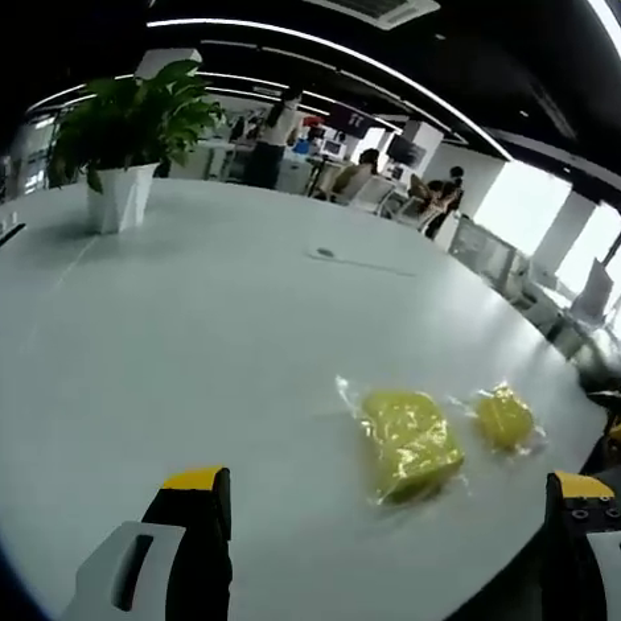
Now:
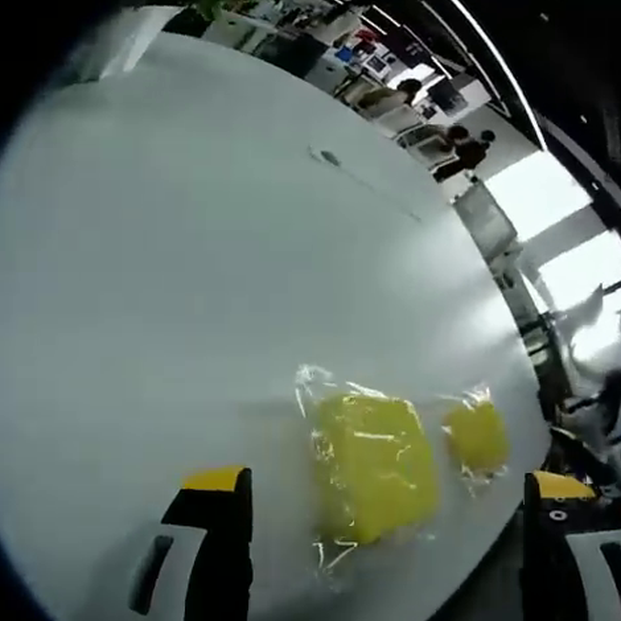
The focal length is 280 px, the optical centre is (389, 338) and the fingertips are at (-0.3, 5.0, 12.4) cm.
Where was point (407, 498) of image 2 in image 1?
[437, 452]
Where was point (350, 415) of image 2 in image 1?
[380, 401]
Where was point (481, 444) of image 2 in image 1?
[512, 425]
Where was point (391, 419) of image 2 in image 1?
[410, 400]
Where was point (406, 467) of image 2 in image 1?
[431, 431]
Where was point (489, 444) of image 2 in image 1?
[520, 424]
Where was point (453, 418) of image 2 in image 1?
[480, 407]
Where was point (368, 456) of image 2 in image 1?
[398, 425]
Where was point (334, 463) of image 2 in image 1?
[378, 439]
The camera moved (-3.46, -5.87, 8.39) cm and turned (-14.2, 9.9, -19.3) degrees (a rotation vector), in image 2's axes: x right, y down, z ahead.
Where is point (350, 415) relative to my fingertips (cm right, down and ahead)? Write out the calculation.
Same point in image 1: (380, 401)
Lens distortion: small
Without the rotation = (380, 401) rotated by (14.2, -9.9, 19.3) degrees = (323, 318)
Parallax in y = 318 − 415 = -97 px
Pixels from centre = 318 − 338 = -20 px
Depth = (focal length × move down − pixels from centre × move ahead) / parallax = (280 × (-5.87) − (-20) × 8.39) / (-97) = (-1643.6 − (-167.8)) / (-97) = -1475.8 / (-97) = 15.2 cm
Right of the camera = (x − centre x) × depth / focal length = (350 − 389) × 15.2 / 280 = -2.1 cm
Down from the camera = (y − centre y) × depth / focal length = (415 − 338) × 15.2 / 280 = 4.2 cm
Offset = (right, down, depth) − fingertips = (-2.1, 4.2, 15.2) − (-0.3, 5.0, 12.4) = (-1.8, -0.8, 2.8) cm
Would the fingertips close on that exact spot? no
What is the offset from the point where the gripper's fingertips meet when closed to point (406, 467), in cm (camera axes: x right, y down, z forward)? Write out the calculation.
Same point in image 1: (431, 431)
Lens distortion: small
Without the rotation = (431, 431) rotated by (14.2, -9.9, 19.3) degrees = (362, 360)
Parallax in y = 360 − 467 = -107 px
Pixels from centre = 360 − 338 = 22 px
Depth = (focal length × move down − pixels from centre × move ahead) / parallax = (280 × (-5.87) − 22 × 8.39) / (-107) = (-1643.6 − 184.58) / (-107) = -1828.18 / (-107) = 17.1 cm
Right of the camera ≈ 1.1 cm
Down from the camera ≈ 8.4 cm
Offset = (right, down, depth) − fingertips = (1.1, 8.4, 17.1) − (-0.3, 5.0, 12.4) = (1.4, 3.4, 4.7) cm
Would the fingertips close on that exact spot? no
